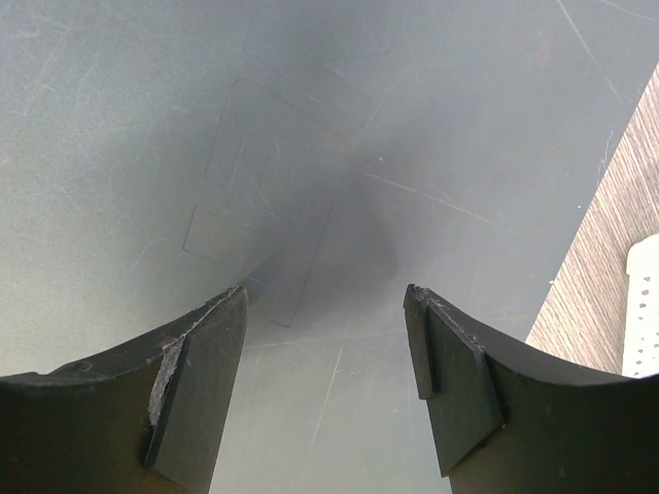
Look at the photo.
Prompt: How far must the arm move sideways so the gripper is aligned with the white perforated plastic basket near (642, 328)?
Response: 0.222 metres to the right

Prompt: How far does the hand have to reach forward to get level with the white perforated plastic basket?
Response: 0.055 metres

